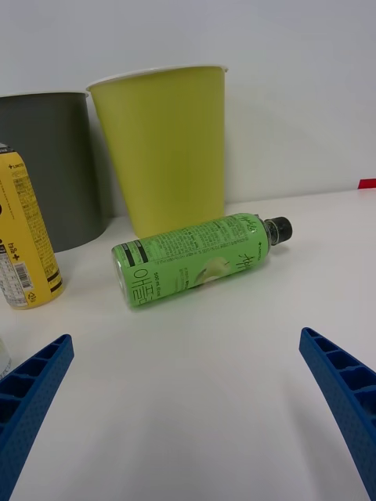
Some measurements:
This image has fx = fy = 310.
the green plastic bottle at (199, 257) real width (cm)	6.1
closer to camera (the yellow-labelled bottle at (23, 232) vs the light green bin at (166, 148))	yellow-labelled bottle
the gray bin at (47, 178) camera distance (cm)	44.4
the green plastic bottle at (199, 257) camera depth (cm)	30.5
